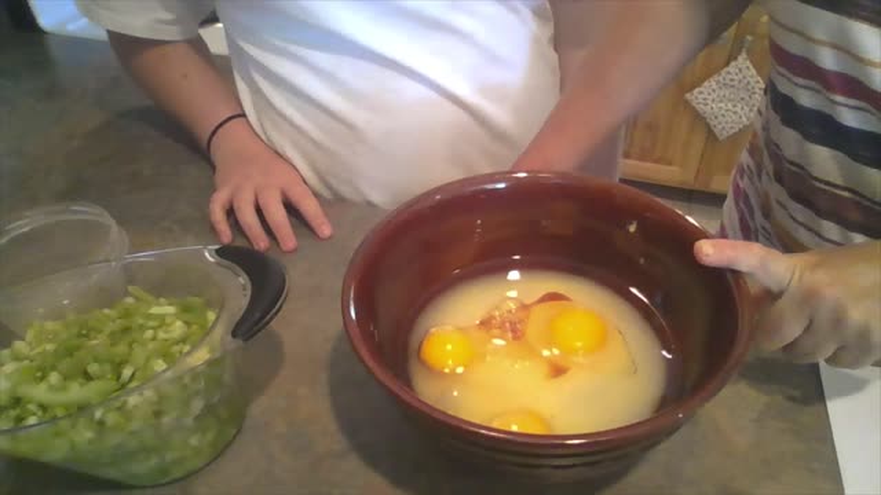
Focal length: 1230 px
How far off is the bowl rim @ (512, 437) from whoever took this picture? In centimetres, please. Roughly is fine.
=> The bowl rim @ (512, 437) sits about 74cm away.
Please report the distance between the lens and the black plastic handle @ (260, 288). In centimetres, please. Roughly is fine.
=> Depth: 87cm.
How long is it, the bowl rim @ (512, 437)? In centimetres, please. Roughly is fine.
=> 25cm, roughly.
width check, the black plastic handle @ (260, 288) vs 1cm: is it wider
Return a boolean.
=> True
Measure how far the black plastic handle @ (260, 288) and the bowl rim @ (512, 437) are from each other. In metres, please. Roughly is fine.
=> 0.23m or so.
